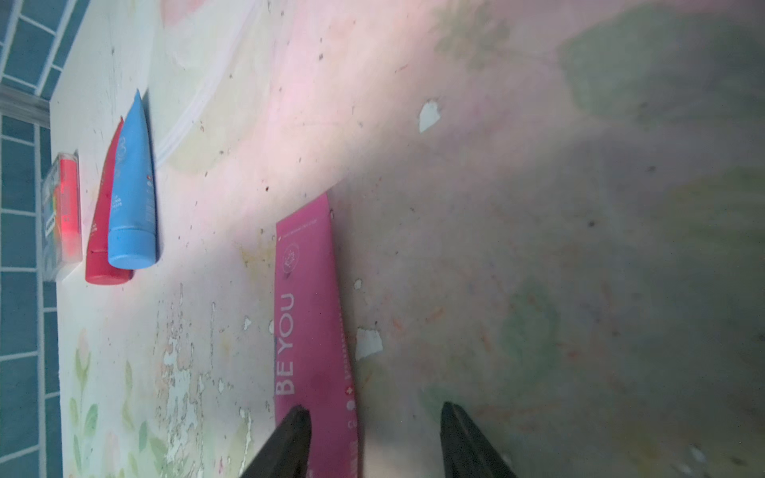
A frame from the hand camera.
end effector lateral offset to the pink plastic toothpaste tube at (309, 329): Left by 2.7 cm.
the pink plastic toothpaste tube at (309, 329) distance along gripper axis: 2.5 cm.
